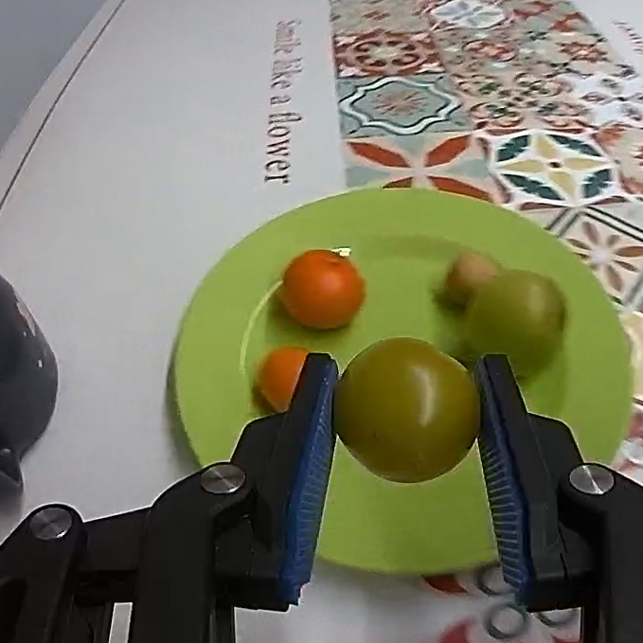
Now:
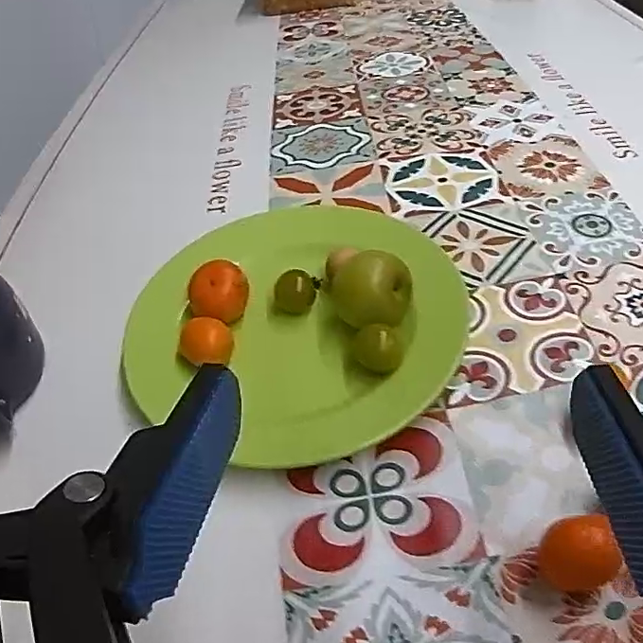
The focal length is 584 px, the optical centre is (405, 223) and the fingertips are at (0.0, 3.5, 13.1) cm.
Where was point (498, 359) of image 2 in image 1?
out of view
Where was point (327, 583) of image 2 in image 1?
out of view
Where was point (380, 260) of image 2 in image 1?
[544, 288]
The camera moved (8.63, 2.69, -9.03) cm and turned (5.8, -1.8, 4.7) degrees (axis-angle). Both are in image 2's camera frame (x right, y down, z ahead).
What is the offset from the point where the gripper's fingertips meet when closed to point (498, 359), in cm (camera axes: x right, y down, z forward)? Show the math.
Same point in image 1: out of view, so can't triangulate
Depth ~ 33.9 cm
Right of the camera ~ 5.6 cm
Down from the camera ~ 8.1 cm
From the fingertips = (right, down, depth) - fingertips = (5.6, 8.1, 33.9) - (0.0, 3.5, 13.1) = (5.6, 4.6, 20.8) cm
Would closing now pinch that exact spot? no
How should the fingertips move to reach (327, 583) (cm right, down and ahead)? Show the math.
Same point in image 1: out of view, so can't triangulate
Depth ~ 23.3 cm
Right of the camera ~ -3.6 cm
Down from the camera ~ 16.8 cm
From the fingertips = (right, down, depth) - fingertips = (-3.6, 16.8, 23.3) - (0.0, 3.5, 13.1) = (-3.6, 13.3, 10.2) cm
Would closing now pinch that exact spot? no
